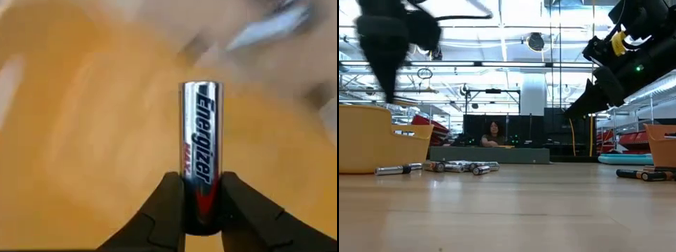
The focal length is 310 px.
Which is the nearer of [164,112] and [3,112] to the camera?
[164,112]

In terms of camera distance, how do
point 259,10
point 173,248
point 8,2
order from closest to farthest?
point 173,248, point 259,10, point 8,2

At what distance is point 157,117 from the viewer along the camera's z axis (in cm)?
21.3

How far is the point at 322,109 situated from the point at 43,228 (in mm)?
219

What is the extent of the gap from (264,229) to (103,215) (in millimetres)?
183

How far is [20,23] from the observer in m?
0.22

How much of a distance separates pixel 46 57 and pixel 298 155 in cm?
18.4

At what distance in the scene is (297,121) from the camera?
0.652 ft

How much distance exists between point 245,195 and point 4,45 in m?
0.21

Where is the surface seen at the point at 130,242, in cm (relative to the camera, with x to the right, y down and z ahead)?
(-0.7, 2.3, 6.0)

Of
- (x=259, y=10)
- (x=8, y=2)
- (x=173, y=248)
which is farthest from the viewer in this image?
(x=8, y=2)

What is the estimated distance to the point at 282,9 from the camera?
7.47 inches

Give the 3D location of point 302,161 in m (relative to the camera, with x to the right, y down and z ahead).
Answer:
(0.088, 0.024, 0.202)

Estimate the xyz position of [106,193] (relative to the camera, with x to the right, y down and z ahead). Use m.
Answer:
(-0.045, 0.049, 0.227)

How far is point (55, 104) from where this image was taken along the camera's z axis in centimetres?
22.3

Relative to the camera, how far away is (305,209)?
20.7 centimetres

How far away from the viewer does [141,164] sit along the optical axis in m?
0.22

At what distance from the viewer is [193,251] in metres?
0.22

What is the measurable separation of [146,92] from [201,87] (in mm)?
125

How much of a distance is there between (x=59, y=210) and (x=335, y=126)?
0.670 ft

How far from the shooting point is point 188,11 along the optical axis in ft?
0.65

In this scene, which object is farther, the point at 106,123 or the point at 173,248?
the point at 106,123
